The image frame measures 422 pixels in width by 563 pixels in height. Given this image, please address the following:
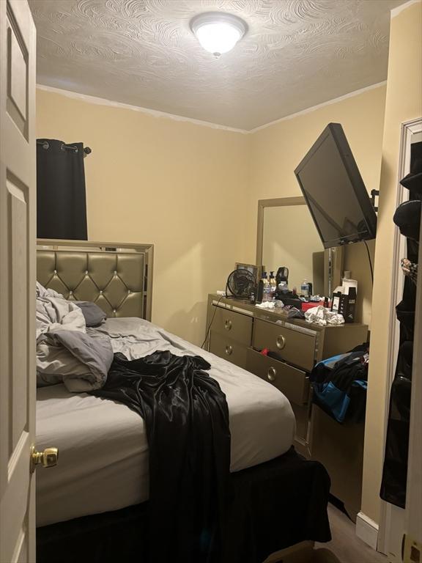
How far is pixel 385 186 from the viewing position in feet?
6.48

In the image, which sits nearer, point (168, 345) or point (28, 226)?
point (28, 226)

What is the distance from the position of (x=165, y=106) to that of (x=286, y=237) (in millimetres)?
1552

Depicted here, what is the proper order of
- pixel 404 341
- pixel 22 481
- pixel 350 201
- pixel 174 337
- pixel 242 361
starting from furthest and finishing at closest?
pixel 242 361 → pixel 174 337 → pixel 350 201 → pixel 404 341 → pixel 22 481

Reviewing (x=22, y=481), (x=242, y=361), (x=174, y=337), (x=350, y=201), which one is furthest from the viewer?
(x=242, y=361)

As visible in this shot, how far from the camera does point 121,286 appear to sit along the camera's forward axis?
3529 millimetres

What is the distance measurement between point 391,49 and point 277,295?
195 centimetres

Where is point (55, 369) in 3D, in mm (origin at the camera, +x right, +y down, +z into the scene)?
(-671, 381, 1771)

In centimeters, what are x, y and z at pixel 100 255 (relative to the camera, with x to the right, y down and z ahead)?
(-92, -22, 344)

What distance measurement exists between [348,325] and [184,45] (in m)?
2.02

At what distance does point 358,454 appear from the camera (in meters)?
2.24

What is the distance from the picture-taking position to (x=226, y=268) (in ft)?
13.8

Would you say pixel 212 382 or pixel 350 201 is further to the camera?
pixel 350 201

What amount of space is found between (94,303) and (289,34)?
227 cm

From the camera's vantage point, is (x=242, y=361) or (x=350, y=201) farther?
(x=242, y=361)

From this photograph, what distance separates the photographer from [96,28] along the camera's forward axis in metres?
2.29

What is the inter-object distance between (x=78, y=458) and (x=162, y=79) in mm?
2578

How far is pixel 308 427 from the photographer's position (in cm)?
263

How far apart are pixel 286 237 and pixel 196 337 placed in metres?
1.32

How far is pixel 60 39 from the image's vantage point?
2445 mm

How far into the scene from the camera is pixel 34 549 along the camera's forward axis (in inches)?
40.1

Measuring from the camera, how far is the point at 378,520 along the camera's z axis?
202 centimetres

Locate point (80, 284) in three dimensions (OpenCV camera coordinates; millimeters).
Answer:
(-1072, 27, 3367)
